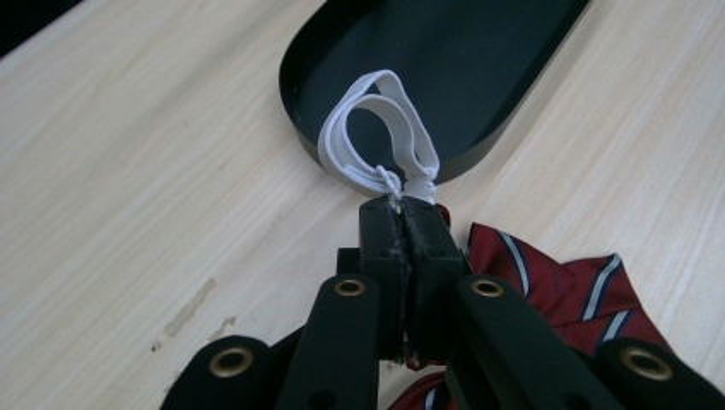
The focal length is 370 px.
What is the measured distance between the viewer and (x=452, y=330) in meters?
0.08

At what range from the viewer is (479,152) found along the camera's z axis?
22.0cm

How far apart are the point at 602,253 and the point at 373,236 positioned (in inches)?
6.92

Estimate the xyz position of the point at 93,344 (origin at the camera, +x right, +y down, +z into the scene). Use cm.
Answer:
(-15.6, 8.1, 21.3)

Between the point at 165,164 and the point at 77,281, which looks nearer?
the point at 77,281

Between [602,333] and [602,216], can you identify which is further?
[602,216]

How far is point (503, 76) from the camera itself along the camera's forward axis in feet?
0.85

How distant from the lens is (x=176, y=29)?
12.60 inches

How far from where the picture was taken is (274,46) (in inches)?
11.73

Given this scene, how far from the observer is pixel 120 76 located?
30.4cm

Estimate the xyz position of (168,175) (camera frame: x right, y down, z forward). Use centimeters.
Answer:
(-13.5, -2.1, 25.7)

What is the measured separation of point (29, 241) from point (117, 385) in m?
0.12

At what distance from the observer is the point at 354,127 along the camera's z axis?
0.838ft

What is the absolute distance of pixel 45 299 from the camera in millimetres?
229

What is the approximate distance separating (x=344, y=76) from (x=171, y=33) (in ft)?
0.55

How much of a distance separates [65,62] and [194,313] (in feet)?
0.88

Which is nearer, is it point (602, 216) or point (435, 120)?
point (602, 216)
